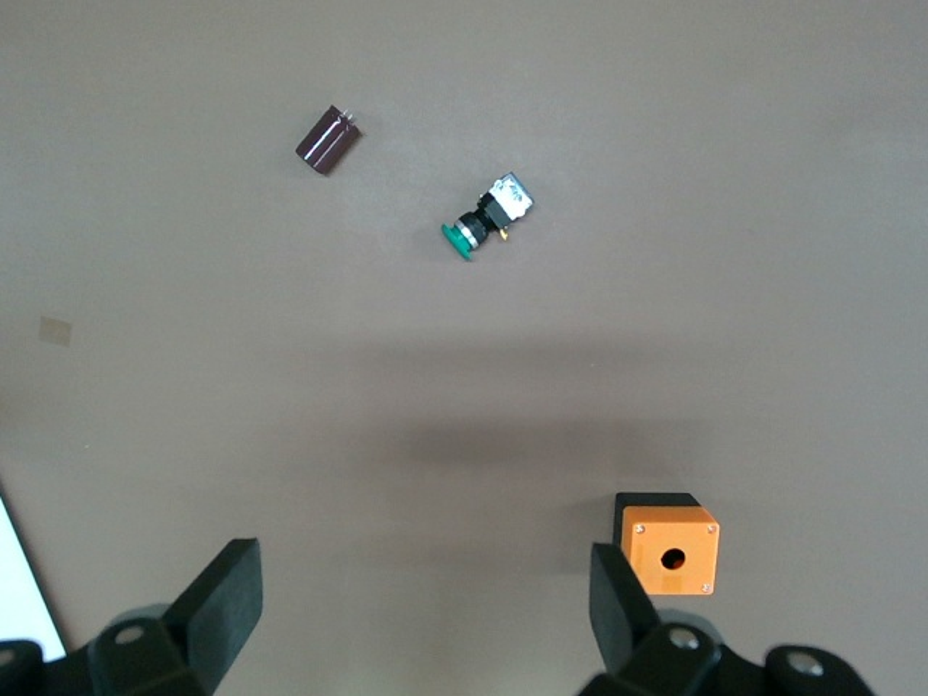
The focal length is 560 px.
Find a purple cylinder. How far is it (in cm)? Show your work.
Position in the image: (329, 138)
Opposite edges: (309, 165), (349, 115)
Apparent size = sqrt((349 - 309)^2 + (165 - 115)^2) = 64 px
Actual size: about 5.4 cm
Depth = focal length * actual size / apparent size = 560 * 5.4 / 64 = 47.2 cm
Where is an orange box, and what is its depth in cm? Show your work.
Position in the image: (669, 540)
Opposite edges: (668, 506), (668, 593)
Apparent size = 593 - 506 = 87 px
Actual size: about 7.9 cm
Depth = focal length * actual size / apparent size = 560 * 7.9 / 87 = 50.9 cm
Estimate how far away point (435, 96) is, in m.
0.486
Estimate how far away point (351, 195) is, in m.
0.503
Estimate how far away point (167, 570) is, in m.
0.576
